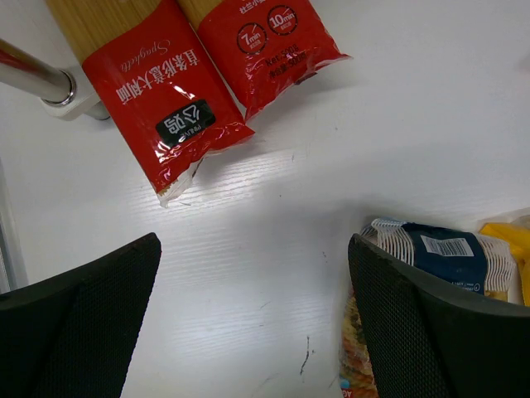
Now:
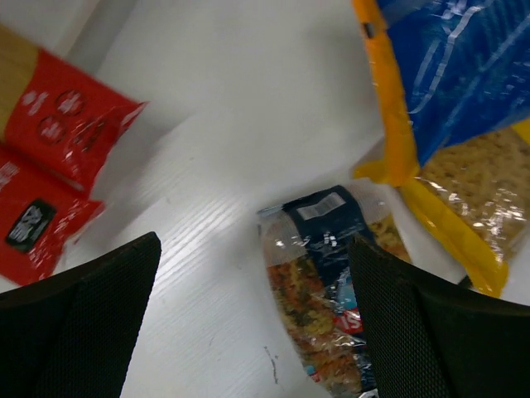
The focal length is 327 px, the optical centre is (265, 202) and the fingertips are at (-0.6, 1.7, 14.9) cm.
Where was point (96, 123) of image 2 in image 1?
[295, 54]
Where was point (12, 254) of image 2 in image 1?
[156, 143]
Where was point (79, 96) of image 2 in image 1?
[293, 18]
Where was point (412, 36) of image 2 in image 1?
out of view
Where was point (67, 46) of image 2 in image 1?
out of view
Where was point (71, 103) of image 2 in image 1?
[283, 20]
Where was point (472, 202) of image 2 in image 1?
out of view
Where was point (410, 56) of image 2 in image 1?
out of view
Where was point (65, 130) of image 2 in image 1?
[264, 46]
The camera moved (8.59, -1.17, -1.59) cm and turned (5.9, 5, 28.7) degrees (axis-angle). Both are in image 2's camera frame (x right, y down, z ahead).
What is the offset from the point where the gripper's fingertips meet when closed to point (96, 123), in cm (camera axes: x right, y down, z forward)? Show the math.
In image 1: (295, 54)
Lens distortion: small
With the camera's turn undone = (295, 54) rotated by (-5.9, -5, -28.7) degrees = (203, 101)
Parallax in x = 203 - 96 = 107 px
Pixels from centre = 203 - 265 = -62 px
Depth = (focal length * move right - pixels from centre * move ahead) / parallax = (327 * 8.59 - (-62) * (-1.59)) / 107 = (2808.93 - 98.58) / 107 = 2710.35 / 107 = 25.3 cm
Right of the camera = (x - centre x) * depth / focal length = (96 - 265) * 25.3 / 327 = -13.1 cm
Down from the camera = (y - centre y) * depth / focal length = (123 - 202) * 25.3 / 327 = -6.1 cm
From the fingertips = (right, down, depth) - fingertips = (-13.1, -6.1, 25.3) - (-0.6, 1.7, 14.9) = (-12.5, -7.8, 10.4) cm
If I closed now, would that point be between the fingertips? no
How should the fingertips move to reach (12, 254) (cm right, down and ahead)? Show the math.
In image 1: (156, 143)
Lens distortion: small
With the camera's turn undone = (156, 143) rotated by (-5.9, -5, -28.7) degrees = (118, 243)
Parallax in x = 118 - 12 = 106 px
Pixels from centre = 118 - 265 = -147 px
Depth = (focal length * move right - pixels from centre * move ahead) / parallax = (327 * 8.59 - (-147) * (-1.59)) / 106 = (2808.93 - 233.73) / 106 = 2575.2 / 106 = 24.3 cm
Right of the camera ~ -19.1 cm
Down from the camera ~ 4.0 cm
From the fingertips = (right, down, depth) - fingertips = (-19.1, 4.0, 24.3) - (-0.6, 1.7, 14.9) = (-18.5, 2.3, 9.4) cm
If I closed now, would that point be between the fingertips? no
